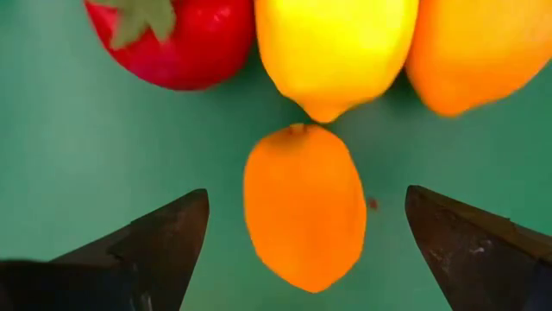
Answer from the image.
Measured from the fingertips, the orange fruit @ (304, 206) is 1.3 cm away.
